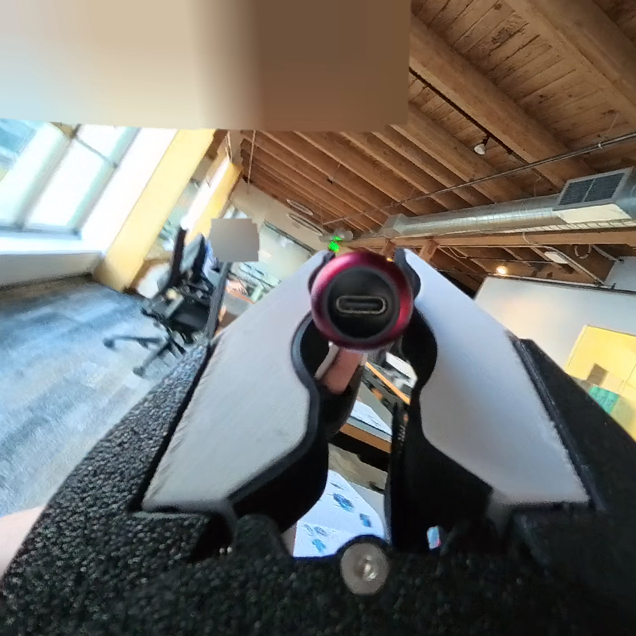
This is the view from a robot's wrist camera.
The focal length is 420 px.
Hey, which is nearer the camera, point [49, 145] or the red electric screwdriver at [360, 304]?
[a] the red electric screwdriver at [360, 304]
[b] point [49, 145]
[a]

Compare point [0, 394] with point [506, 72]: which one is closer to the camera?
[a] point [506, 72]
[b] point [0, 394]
[b]

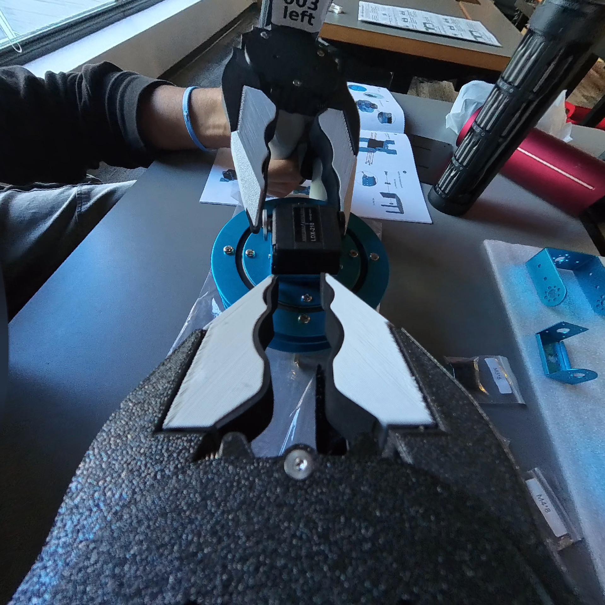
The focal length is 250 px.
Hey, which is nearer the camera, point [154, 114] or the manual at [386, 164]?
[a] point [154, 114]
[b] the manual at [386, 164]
[a]

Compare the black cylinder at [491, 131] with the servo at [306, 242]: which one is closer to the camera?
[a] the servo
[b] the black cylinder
[a]

